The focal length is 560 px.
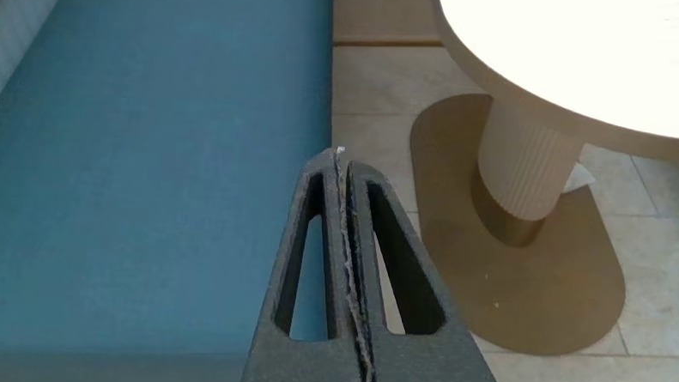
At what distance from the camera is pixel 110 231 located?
60.3cm

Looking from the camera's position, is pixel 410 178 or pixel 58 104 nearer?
pixel 58 104

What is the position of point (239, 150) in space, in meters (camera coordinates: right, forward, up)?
(-0.129, 0.707, 0.052)

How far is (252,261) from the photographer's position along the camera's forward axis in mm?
592

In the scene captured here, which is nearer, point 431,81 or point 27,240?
point 27,240

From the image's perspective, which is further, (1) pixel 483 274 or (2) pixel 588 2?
(1) pixel 483 274

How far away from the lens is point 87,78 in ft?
2.59

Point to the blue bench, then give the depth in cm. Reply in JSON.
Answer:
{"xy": [124, 136], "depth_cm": 70.6}

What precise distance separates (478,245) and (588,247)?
8.94 inches

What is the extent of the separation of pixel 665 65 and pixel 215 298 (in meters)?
0.43

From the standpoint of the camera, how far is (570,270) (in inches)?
46.37

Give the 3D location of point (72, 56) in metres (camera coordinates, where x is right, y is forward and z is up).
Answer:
(-0.412, 0.824, 0.208)

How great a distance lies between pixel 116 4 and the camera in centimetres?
93.0

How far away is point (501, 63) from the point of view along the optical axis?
0.39m

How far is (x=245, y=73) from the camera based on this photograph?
0.81 meters

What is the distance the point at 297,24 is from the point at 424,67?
2.591 feet

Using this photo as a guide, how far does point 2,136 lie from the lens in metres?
0.70

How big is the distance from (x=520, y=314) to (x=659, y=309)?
10.92 inches
